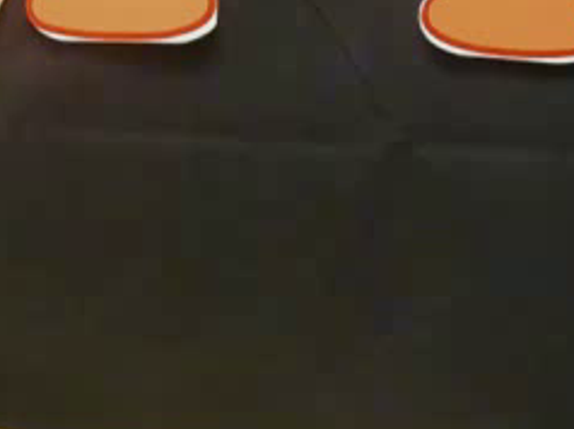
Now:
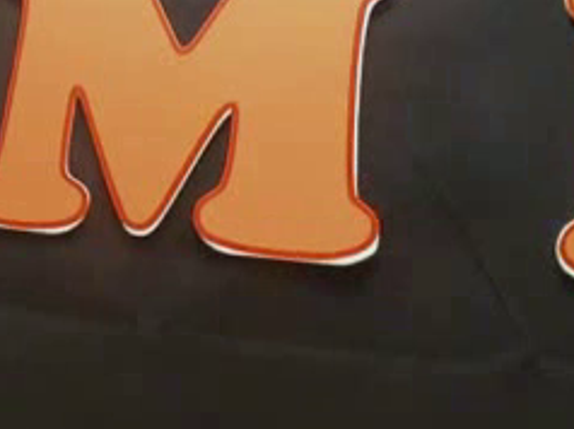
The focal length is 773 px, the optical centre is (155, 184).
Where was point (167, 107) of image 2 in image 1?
out of view
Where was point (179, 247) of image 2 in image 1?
[18, 40]
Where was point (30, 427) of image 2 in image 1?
out of view
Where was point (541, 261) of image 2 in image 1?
[402, 31]
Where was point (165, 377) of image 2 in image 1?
[20, 181]
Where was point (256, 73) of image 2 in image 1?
out of view
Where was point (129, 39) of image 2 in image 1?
out of view
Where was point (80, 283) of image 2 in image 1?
out of view
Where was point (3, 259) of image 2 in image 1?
out of view
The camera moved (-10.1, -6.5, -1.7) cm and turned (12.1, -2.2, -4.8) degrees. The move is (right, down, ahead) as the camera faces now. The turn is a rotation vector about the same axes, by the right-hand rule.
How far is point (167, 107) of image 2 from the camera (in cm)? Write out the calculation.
Same point in image 1: out of view, so can't triangulate
Depth ≈ 65.8 cm
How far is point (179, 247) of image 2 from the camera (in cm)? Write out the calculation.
Same point in image 1: (18, 40)
Lens distortion: too large to triangulate
Depth ≈ 64.9 cm
